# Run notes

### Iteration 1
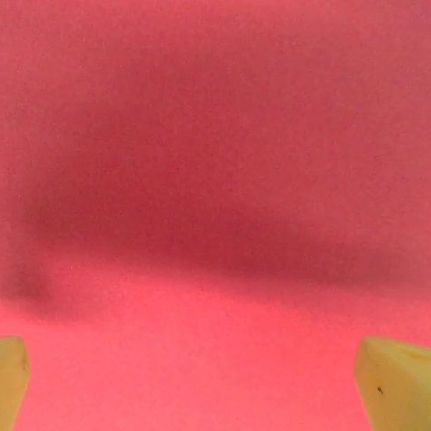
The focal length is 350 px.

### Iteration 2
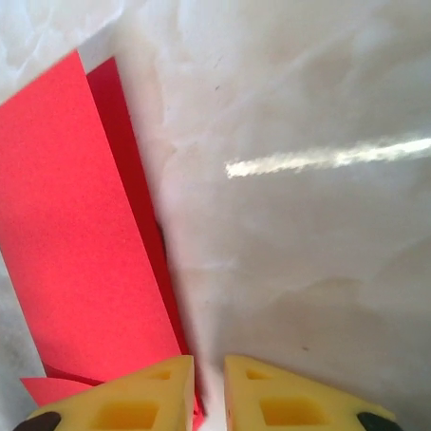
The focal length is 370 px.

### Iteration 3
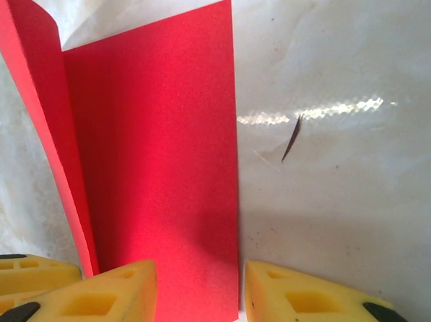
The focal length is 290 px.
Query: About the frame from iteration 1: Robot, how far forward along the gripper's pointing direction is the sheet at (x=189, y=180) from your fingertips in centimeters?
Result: 2.9 centimeters.
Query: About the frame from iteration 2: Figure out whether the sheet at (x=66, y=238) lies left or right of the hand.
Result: Left.
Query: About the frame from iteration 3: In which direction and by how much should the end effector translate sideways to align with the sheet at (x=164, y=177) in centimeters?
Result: Left: 1.3 centimeters.
